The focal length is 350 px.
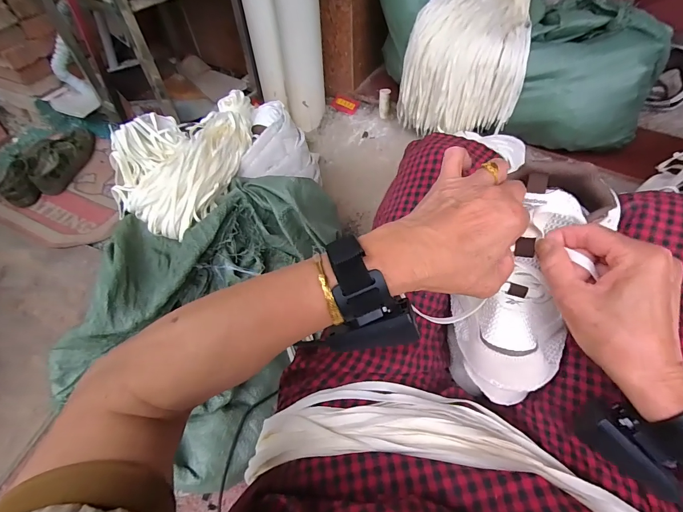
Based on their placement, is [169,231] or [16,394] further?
[16,394]

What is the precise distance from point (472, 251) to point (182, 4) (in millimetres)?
1387

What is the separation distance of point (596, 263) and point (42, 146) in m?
1.424

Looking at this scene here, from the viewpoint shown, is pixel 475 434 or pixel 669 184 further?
pixel 669 184

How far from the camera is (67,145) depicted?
1.097 m

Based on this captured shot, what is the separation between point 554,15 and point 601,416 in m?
0.879

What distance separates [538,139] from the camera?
85.5 cm

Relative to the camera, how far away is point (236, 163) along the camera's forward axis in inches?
27.64

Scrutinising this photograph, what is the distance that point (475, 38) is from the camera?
0.743 m

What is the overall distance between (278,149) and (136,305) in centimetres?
38.1

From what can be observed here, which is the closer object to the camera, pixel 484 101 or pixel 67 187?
pixel 484 101

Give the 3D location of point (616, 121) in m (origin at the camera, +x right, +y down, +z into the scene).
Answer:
(0.584, -0.287, 0.742)

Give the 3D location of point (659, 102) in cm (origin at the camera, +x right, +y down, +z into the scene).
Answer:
(88.5, -42.6, 97.3)

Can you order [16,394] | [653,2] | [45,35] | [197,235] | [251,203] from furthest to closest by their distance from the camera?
[45,35] > [653,2] > [16,394] > [251,203] > [197,235]

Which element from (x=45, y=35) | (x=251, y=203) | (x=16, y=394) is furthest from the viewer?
(x=45, y=35)

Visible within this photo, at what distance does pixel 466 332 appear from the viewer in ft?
1.132

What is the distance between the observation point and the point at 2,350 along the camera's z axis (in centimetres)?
74.3

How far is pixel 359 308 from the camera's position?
0.786 feet

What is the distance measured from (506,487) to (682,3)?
1.303 m

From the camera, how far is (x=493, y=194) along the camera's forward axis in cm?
25.7

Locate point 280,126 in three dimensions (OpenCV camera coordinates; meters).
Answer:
(-0.124, -0.262, 0.706)

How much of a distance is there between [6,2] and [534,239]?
151.4 cm

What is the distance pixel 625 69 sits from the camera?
27.46 inches
